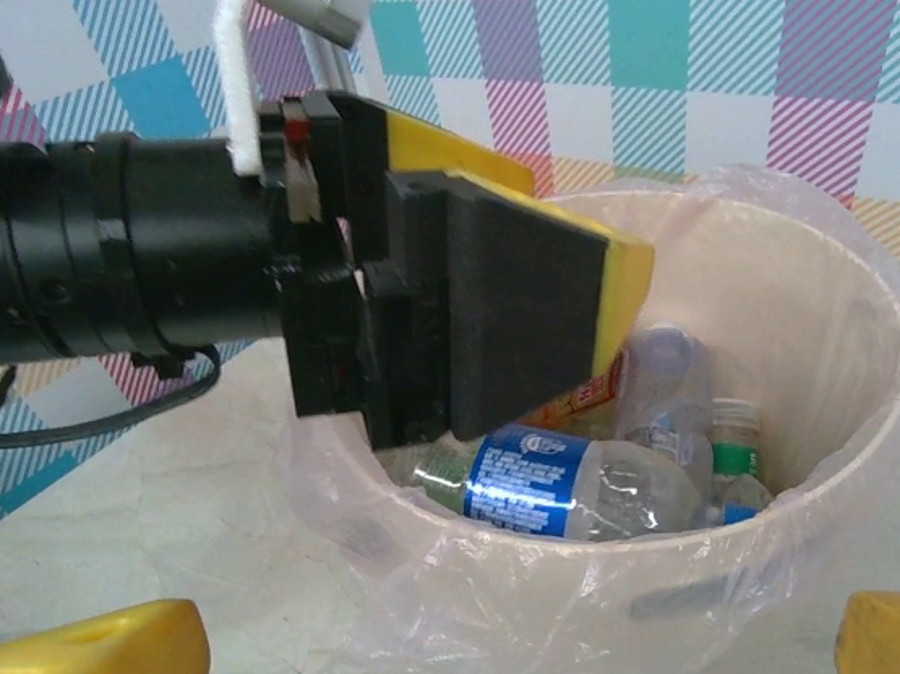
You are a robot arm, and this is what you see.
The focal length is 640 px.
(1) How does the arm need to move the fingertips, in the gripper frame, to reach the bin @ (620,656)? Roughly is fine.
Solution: 1in right; 4in down; 3in forward
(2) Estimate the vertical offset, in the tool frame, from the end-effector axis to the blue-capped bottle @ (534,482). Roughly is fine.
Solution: 3in down
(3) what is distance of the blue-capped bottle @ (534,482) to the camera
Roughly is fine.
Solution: 10in
